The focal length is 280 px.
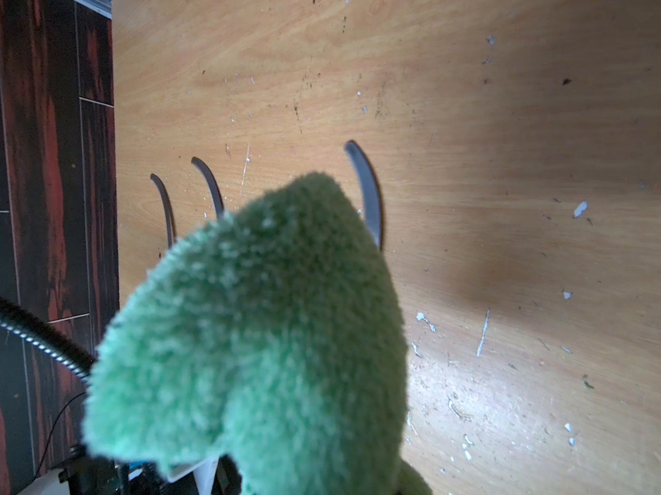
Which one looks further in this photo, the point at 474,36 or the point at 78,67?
the point at 78,67

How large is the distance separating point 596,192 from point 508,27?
10.3cm

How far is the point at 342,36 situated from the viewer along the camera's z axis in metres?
0.236

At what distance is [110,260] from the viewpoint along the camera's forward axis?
66.2 centimetres

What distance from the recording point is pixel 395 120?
21.4 centimetres

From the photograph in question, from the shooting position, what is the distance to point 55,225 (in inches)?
22.38

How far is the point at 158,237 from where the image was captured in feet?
1.556

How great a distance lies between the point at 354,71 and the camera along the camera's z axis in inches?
9.11

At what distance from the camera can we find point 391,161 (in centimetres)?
21.9

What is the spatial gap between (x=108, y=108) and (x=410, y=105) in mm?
732

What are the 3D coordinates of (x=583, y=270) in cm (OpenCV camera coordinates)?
(13.9, 1.2, 16.0)

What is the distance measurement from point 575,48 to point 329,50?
0.565 feet

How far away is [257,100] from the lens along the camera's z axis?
304 mm

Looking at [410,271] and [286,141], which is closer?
[410,271]

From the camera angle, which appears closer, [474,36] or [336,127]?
[474,36]

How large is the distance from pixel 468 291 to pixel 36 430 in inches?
36.71

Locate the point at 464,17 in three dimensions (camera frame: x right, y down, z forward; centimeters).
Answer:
(8.6, -13.9, 18.4)

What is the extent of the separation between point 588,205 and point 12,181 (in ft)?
2.768

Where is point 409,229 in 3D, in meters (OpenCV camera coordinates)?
(0.059, -0.012, 0.214)

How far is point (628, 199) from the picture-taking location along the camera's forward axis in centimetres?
14.8

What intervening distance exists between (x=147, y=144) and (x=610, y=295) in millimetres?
609

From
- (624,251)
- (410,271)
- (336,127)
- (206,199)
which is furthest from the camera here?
(206,199)

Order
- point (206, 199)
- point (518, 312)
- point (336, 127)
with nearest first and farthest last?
point (518, 312) → point (336, 127) → point (206, 199)
